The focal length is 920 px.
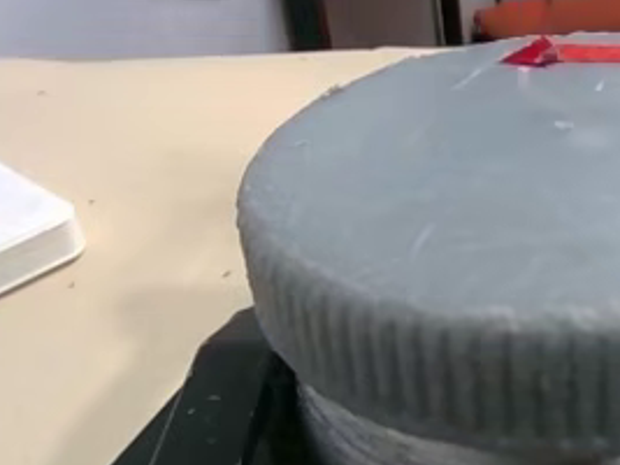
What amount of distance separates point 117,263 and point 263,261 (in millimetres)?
404

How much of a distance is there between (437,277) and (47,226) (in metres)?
0.420

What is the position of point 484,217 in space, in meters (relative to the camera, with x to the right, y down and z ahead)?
(0.012, -0.001, 0.061)

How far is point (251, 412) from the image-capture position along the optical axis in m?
0.073

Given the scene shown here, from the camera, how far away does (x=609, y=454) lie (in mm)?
54

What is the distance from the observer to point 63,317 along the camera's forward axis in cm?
42.3

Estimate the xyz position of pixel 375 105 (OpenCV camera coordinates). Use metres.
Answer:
(0.006, -0.011, 0.078)

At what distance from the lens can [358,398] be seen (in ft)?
0.195

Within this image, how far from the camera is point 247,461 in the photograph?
0.069 m

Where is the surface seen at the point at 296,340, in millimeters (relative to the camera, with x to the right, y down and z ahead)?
(-1, 7, 62)

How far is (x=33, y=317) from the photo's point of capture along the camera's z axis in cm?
42.8

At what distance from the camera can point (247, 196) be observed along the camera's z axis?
7.0 cm

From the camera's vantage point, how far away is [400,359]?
0.056m

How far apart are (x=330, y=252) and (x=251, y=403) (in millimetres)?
19

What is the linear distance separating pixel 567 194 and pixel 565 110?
12mm

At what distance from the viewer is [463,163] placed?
0.066 metres
